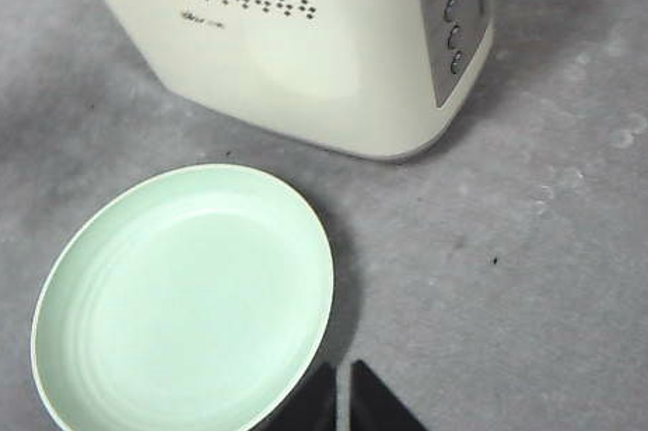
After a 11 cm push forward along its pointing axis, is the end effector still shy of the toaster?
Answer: yes
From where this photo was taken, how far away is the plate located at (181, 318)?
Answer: 41.2 cm
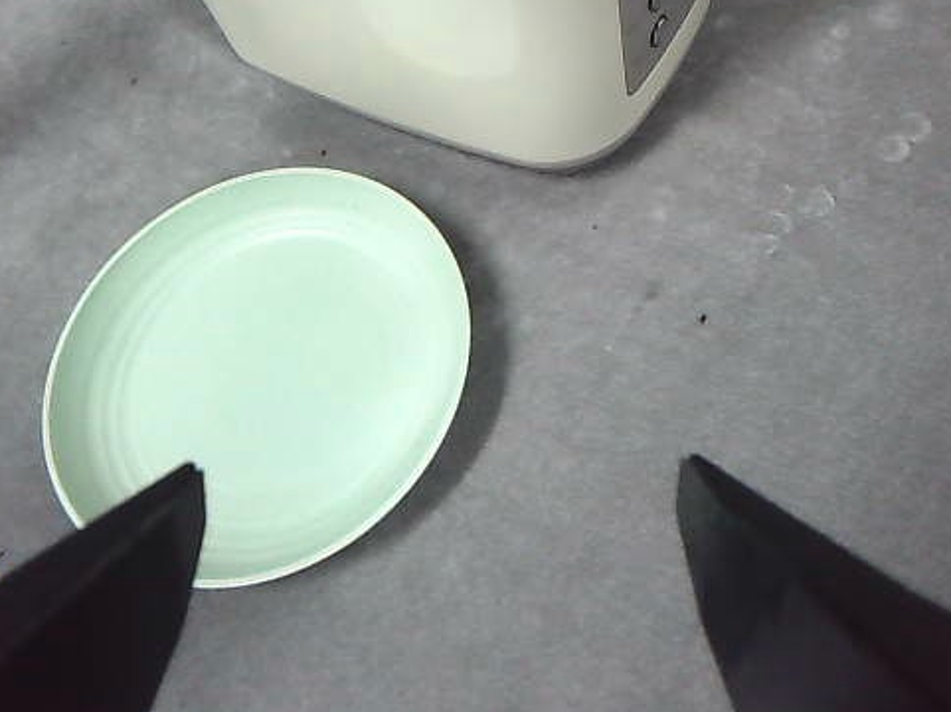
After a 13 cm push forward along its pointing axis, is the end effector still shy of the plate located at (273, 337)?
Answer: yes
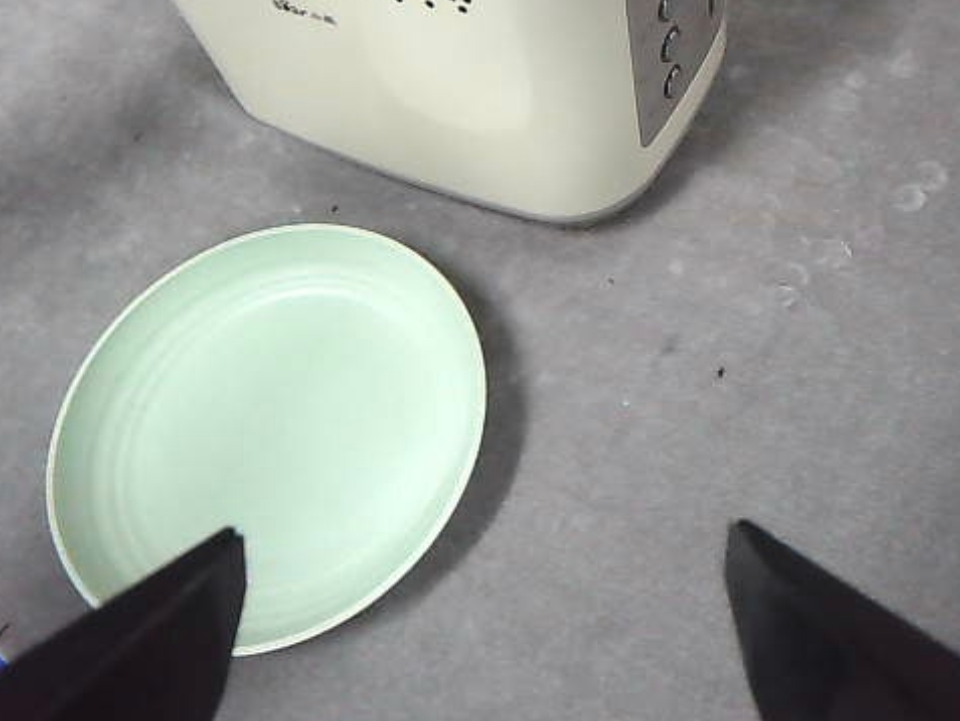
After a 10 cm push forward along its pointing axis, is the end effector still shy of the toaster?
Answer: yes
